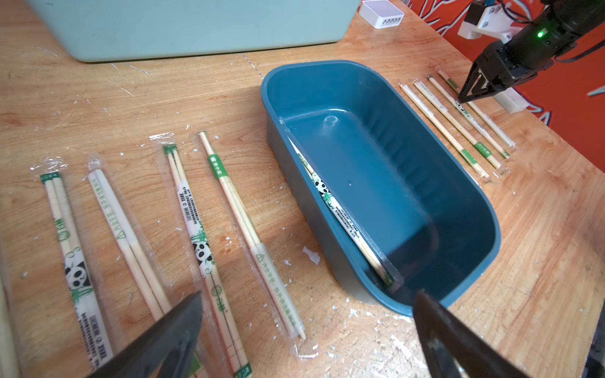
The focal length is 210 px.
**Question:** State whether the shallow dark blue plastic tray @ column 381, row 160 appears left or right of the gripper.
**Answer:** Confirmed: right.

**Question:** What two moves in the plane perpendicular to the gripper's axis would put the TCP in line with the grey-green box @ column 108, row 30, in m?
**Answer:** You'd move 0.206 m left and 0.121 m up.

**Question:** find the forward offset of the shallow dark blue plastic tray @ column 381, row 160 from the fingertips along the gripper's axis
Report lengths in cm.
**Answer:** Estimated 19.9 cm.

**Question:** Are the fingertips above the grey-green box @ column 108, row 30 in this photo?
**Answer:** No.

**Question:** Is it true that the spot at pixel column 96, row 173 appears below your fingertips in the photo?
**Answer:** No.

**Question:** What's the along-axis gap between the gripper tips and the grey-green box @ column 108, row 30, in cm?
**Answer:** 20.1 cm along the approach axis.

